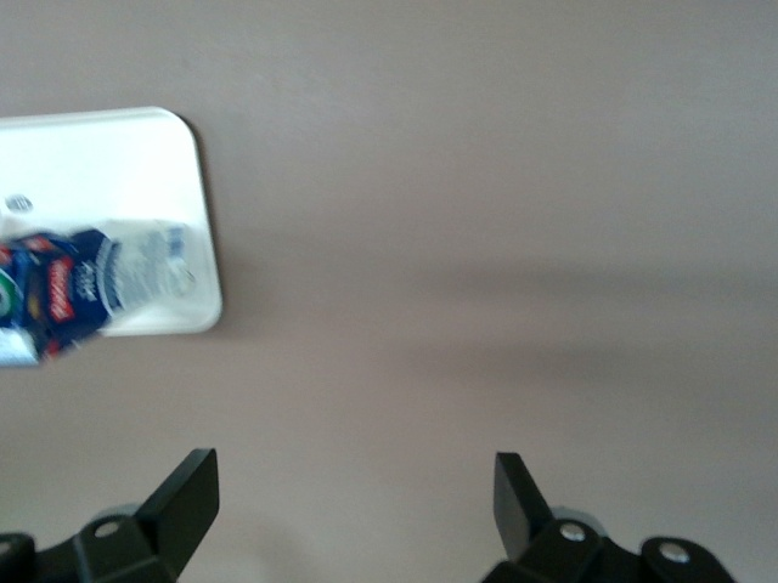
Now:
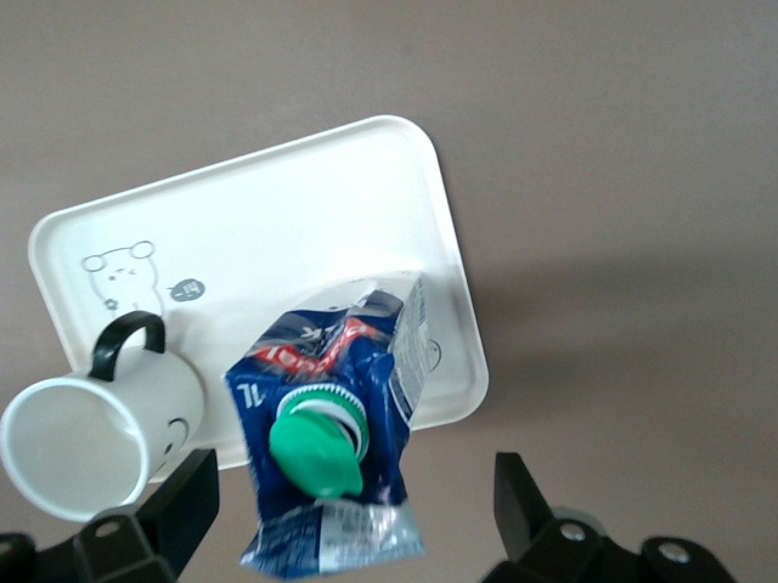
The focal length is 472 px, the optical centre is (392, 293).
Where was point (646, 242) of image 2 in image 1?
[336, 231]
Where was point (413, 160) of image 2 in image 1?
[183, 144]
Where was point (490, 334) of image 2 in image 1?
[229, 275]
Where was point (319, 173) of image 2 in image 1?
[119, 139]
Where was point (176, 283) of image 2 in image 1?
[13, 198]
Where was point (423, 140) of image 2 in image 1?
[189, 131]
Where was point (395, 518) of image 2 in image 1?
[19, 340]
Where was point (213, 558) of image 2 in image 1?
[28, 401]
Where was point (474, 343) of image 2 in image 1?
[214, 279]
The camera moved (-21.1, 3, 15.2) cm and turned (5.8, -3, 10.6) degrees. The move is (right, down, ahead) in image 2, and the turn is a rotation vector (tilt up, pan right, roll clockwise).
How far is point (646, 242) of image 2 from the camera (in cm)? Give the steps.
Match in image 1: (336, 231)
Lens distortion: small
Corrected for the turn = (336, 231) rotated by (-5.8, 3, -10.6) degrees = (355, 288)
Shift in x = 355 - 646 = -291 px
Pixels from centre = 355 - 392 = -37 px
Depth = (focal length * move right - pixels from centre * move ahead) / shift = (472 * (-21.1) - (-37) * 15.2) / (-291) = (-9959.2 - (-562.4)) / (-291) = -9396.8 / (-291) = 32.3 cm
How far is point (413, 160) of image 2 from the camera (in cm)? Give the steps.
Match in image 1: (183, 144)
Lens distortion: small
Corrected for the turn = (183, 144) rotated by (-5.8, 3, -10.6) degrees = (198, 234)
Shift in x = 198 - 413 = -215 px
Pixels from centre = 198 - 392 = -194 px
Depth = (focal length * move right - pixels from centre * move ahead) / shift = (472 * (-21.1) - (-194) * 15.2) / (-215) = (-9959.2 - (-2948.8)) / (-215) = -7010.4 / (-215) = 32.6 cm
